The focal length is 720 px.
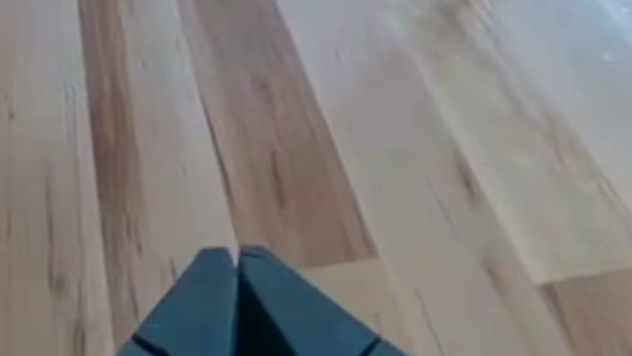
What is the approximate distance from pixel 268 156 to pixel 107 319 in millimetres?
84

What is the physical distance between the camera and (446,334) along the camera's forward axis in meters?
0.227

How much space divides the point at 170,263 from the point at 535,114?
5.83 inches

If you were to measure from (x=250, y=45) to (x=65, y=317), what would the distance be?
5.51 inches

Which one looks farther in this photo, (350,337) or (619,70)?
(619,70)

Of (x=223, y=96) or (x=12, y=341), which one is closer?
(x=12, y=341)

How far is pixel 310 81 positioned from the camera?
29.1cm

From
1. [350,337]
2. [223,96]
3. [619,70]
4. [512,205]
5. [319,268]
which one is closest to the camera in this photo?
[350,337]

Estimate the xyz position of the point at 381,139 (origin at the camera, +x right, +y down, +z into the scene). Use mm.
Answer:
(23, -14, 275)

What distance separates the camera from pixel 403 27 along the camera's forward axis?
12.46 inches

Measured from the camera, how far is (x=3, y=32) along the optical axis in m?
0.295

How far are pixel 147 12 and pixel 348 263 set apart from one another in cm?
14.9

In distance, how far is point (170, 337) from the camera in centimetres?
7.4

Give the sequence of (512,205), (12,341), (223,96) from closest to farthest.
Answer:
(12,341) < (512,205) < (223,96)

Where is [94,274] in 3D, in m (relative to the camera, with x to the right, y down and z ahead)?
(-0.071, 0.031, 0.226)

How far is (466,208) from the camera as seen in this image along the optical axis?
0.848 feet

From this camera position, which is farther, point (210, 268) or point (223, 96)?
point (223, 96)

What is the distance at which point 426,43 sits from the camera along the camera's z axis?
1.021ft

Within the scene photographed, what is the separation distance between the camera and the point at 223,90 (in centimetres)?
28.4

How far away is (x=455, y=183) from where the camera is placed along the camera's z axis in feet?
0.870

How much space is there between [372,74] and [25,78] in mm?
140

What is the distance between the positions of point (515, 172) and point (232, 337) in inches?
8.24

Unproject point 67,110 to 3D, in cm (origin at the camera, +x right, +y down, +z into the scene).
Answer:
(-9.6, -2.6, 27.0)
